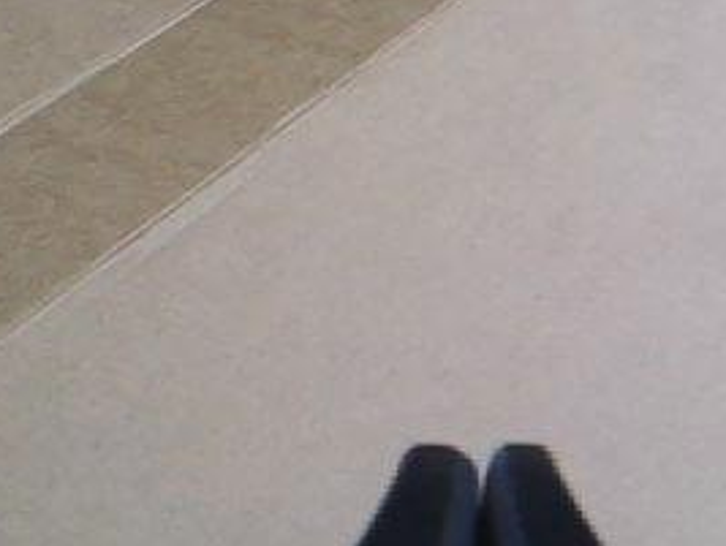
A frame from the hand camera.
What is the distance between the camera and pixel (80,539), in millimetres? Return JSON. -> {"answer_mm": 309}
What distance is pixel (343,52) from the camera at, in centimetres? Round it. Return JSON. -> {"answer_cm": 41}
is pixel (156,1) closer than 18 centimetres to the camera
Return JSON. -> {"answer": false}
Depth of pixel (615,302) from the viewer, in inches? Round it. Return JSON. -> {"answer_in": 13}
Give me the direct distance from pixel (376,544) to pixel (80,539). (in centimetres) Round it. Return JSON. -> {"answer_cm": 22}
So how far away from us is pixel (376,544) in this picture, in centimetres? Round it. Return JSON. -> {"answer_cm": 10}
